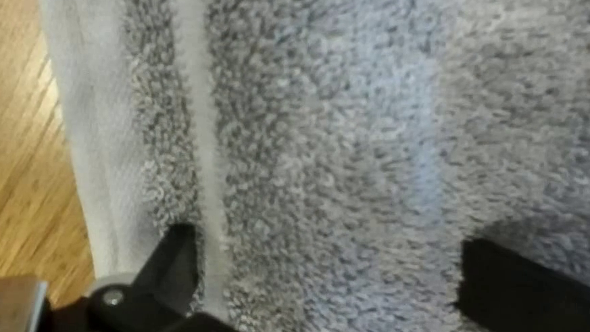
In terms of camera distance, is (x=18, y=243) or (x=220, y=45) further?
(x=18, y=243)

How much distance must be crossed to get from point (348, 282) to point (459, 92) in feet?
0.19

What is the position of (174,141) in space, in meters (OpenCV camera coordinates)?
(-0.034, -0.007, 0.135)

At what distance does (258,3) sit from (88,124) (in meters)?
0.06

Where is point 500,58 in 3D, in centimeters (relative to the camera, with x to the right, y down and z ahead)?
(4.9, -2.6, 12.7)

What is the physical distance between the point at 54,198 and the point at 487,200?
13.1 cm

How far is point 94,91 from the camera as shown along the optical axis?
134 millimetres

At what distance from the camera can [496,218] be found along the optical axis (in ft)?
0.45

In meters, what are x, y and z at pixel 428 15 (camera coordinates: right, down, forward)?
(0.032, -0.036, 0.125)

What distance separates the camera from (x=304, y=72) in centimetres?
12.5

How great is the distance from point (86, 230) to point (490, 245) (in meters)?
0.12

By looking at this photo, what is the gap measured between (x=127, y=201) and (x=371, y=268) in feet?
0.24

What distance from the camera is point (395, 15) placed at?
12.4cm

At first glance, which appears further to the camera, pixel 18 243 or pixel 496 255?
pixel 18 243

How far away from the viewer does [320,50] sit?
124 mm

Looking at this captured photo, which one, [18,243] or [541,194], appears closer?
[541,194]

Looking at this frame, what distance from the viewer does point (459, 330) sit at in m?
0.15

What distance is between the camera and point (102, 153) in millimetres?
138

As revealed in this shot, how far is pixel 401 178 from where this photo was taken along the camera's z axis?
0.439 feet

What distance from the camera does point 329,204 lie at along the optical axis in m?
0.14

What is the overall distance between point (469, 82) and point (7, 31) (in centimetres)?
13.1
